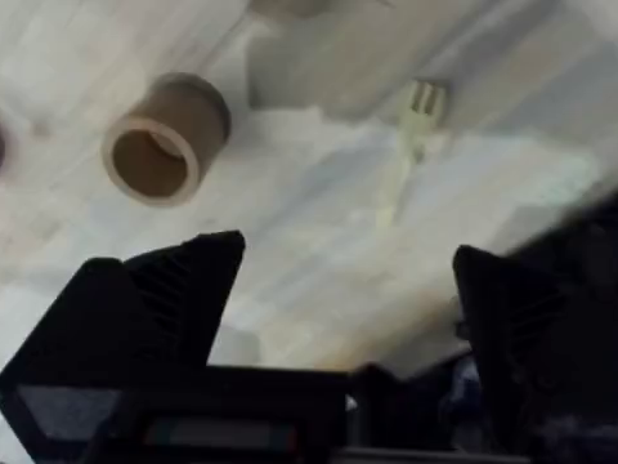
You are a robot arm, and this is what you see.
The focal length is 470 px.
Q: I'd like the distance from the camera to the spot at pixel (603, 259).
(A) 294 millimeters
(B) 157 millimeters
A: A
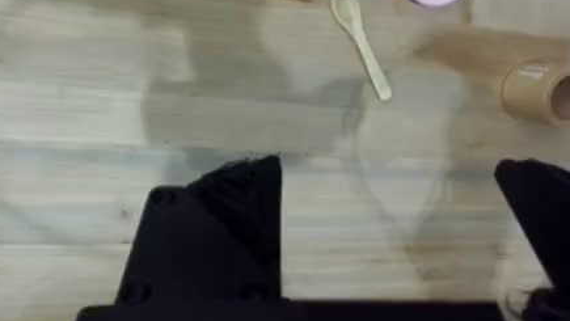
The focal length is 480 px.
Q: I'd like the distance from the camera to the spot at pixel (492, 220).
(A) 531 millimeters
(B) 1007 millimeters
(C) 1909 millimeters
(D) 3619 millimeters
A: A
